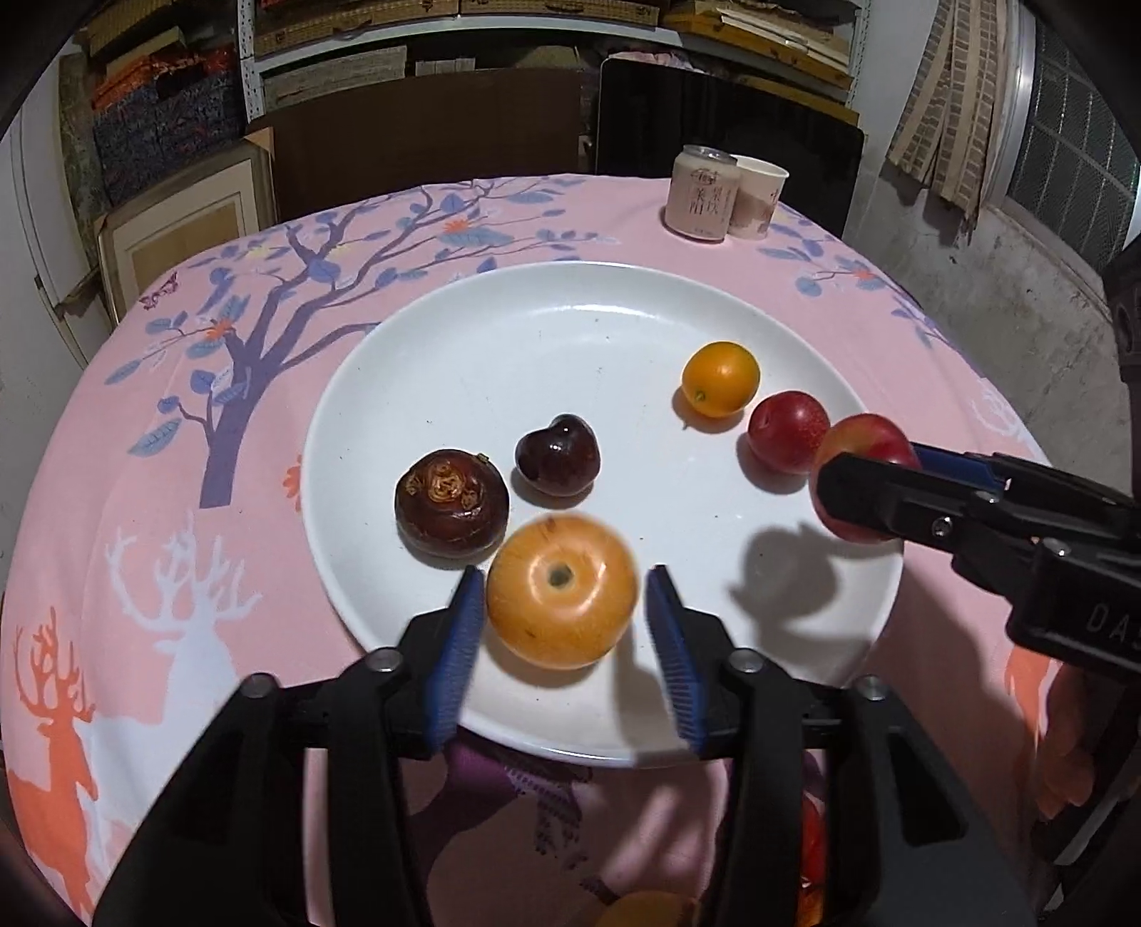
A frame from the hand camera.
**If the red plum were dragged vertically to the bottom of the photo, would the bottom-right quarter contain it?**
yes

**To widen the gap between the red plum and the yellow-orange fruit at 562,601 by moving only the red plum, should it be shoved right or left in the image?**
right

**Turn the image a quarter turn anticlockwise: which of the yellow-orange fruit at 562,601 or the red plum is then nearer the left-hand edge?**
the red plum

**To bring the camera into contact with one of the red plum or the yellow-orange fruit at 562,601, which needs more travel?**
the red plum

